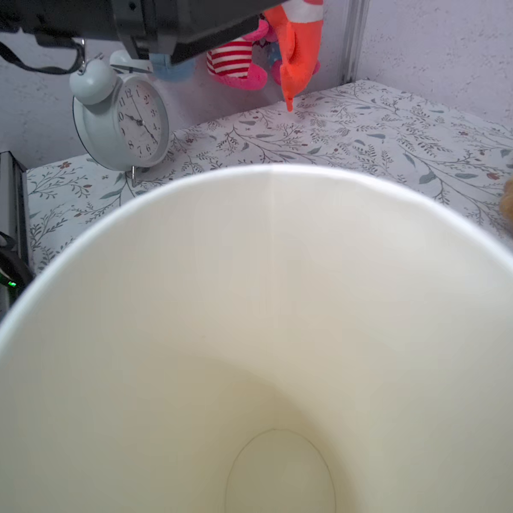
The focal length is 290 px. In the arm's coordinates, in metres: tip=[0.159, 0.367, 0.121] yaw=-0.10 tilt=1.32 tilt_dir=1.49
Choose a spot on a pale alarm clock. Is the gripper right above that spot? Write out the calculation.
Pale alarm clock: pixel (121, 120)
Where the gripper would land: (281, 495)
Error right in the image ≈ -0.184 m
Error up in the image ≈ 0.317 m
Image right, in the arm's axes = (cos(yaw), sin(yaw)) = (cos(-0.10), sin(-0.10)) = (0.995, -0.100)
Image up, in the arm's axes = (-sin(yaw), cos(yaw)) = (0.100, 0.995)
Move = error right · image right + error up · image up = -0.184 · (0.995, -0.100) + 0.317 · (0.100, 0.995) = (-0.151, 0.334) m
Goal = tip + move = (0.159, 0.367) + (-0.151, 0.334) = (0.008, 0.701) m
Length of the move = √((-0.151)² + 0.334²) = 0.367 m
Lined up (within 0.02 m)? 0.367 ≥ 0.02, so no
